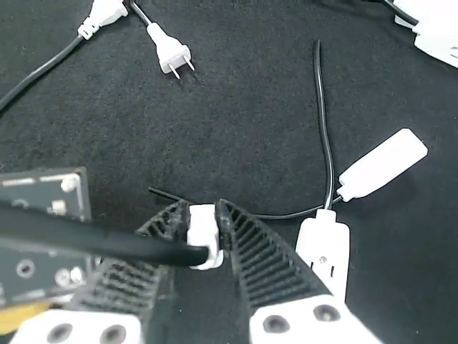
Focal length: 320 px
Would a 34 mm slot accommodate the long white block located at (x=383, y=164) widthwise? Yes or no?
Yes.
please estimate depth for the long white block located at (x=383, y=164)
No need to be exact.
Roughly 198 mm.
